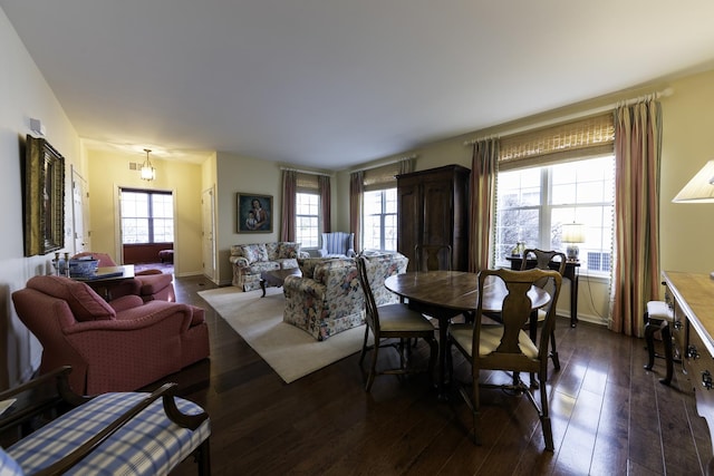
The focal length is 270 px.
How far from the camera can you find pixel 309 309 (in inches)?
115

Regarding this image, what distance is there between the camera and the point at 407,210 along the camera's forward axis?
15.2 ft

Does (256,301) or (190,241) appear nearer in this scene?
(256,301)

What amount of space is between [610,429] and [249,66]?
149 inches

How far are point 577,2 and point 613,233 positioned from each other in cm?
247

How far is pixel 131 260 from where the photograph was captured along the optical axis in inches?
316

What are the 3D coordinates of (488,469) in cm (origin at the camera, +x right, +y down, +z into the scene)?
(66, 117, 134)

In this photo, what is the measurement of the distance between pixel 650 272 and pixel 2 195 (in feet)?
18.3

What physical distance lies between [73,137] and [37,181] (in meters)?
2.60

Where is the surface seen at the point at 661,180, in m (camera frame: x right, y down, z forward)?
(3.15, -0.60, 2.76)

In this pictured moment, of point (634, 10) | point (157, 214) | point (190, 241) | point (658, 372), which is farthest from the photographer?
point (157, 214)

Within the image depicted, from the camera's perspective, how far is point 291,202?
611cm

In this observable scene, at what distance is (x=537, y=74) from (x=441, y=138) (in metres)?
1.97

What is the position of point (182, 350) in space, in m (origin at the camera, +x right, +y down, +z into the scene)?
(-1.47, 0.95, 2.23)

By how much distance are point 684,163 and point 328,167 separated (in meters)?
5.70

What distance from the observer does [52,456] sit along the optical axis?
890 mm

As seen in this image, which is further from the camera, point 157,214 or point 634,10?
point 157,214

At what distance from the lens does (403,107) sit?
130 inches

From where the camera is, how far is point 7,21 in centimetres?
185

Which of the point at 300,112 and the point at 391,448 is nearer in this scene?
the point at 391,448

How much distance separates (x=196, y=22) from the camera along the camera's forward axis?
6.27 ft

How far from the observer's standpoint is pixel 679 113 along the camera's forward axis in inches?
105

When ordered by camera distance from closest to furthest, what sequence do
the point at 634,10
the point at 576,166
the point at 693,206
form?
the point at 634,10
the point at 693,206
the point at 576,166
